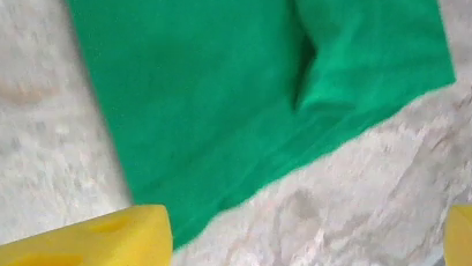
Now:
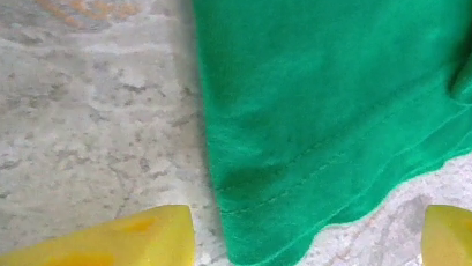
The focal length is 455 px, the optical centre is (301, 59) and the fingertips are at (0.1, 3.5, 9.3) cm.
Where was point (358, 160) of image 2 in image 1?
[227, 162]
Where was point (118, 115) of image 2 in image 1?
[55, 154]
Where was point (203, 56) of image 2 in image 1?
[103, 110]
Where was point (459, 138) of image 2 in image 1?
[315, 140]
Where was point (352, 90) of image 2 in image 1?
[213, 119]
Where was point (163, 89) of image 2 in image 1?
[82, 134]
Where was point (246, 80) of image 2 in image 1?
[133, 121]
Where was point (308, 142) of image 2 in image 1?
[187, 156]
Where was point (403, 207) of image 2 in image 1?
[287, 199]
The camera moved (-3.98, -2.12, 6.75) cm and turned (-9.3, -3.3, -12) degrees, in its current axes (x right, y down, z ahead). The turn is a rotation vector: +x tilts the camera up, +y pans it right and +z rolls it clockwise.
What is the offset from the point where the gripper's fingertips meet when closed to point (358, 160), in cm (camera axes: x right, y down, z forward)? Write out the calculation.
Match in image 1: (227, 162)
Lens distortion: small
With the camera's turn undone = (227, 162) rotated by (9.3, 3.3, 12) degrees = (243, 72)
Disparity in x = 243 - 358 = -115 px
Pixels from centre = 243 - 301 = -58 px
Depth = (focal length · move right - pixels from centre · move ahead) / disparity = (455 · (-3.98) - (-58) · 6.75) / (-115) = (-1810.9 - (-391.5)) / (-115) = -1419.4 / (-115) = 12.3 cm
Right of the camera = (x - centre x) · depth / focal length = (358 - 301) · 12.3 / 455 = 1.5 cm
Down from the camera = (y - centre y) · depth / focal length = (160 - 59) · 12.3 / 455 = 2.7 cm
From the fingertips = (right, down, depth) - fingertips = (1.5, 2.7, 12.3) - (0.1, 3.5, 9.3) = (1.4, -0.8, 3.0) cm
Between the fingers? no
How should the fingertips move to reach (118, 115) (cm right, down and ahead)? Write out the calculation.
Match in image 1: (55, 154)
Lens distortion: small
With the camera's turn undone = (55, 154) rotated by (9.3, 3.3, 12) degrees = (84, 30)
Disparity in y = 30 - 115 = -85 px
Pixels from centre = 30 - 59 = -29 px
Depth = (focal length · move down - pixels from centre · move ahead) / disparity = (455 · (-2.12) - (-29) · 6.75) / (-85) = (-964.6 - (-195.75)) / (-85) = -768.85 / (-85) = 9.0 cm
Right of the camera = (x - centre x) · depth / focal length = (118 - 301) · 9.0 / 455 = -3.6 cm
Down from the camera = (y - centre y) · depth / focal length = (115 - 59) · 9.0 / 455 = 1.1 cm
From the fingertips = (right, down, depth) - fingertips = (-3.6, 1.1, 9.0) - (0.1, 3.5, 9.3) = (-3.7, -2.4, -0.3) cm
Between the fingers? no
